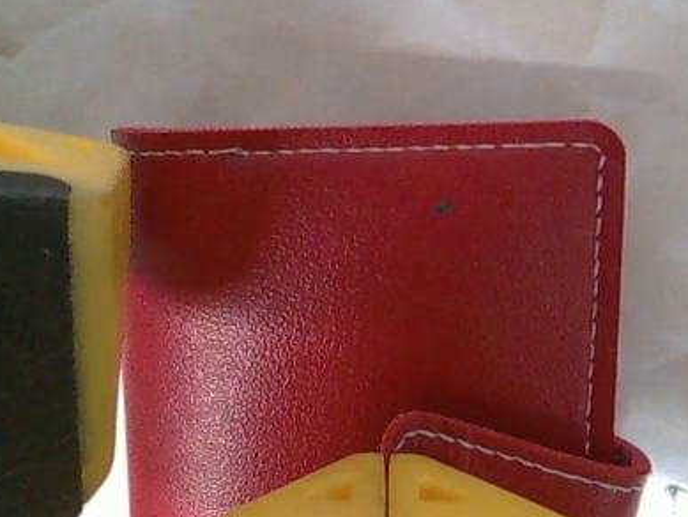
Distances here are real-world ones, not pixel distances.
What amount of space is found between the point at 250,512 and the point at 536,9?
7.7 centimetres

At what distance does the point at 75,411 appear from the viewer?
0.216 feet

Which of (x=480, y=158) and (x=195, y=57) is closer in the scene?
(x=480, y=158)

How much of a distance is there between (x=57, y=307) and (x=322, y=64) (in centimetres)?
6.2

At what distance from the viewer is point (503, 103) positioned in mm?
102

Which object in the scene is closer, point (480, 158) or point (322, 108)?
point (480, 158)

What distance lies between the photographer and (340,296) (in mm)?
95

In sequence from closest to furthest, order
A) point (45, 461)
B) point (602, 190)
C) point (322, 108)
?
point (45, 461), point (602, 190), point (322, 108)

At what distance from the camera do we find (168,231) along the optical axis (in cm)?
9.8

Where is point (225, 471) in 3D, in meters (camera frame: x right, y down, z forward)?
(-0.017, 0.031, 0.104)

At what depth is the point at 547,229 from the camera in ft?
0.292

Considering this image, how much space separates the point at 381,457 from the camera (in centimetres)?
8.9

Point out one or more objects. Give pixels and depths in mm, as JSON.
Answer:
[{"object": "wallet", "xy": [347, 307], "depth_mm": 95}]

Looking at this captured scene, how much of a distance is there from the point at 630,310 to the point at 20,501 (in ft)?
0.277

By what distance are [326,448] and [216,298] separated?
26 mm

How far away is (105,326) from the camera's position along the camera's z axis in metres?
0.065

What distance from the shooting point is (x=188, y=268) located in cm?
9.8

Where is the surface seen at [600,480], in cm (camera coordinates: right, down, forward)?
(3.3, 2.8, 8.8)
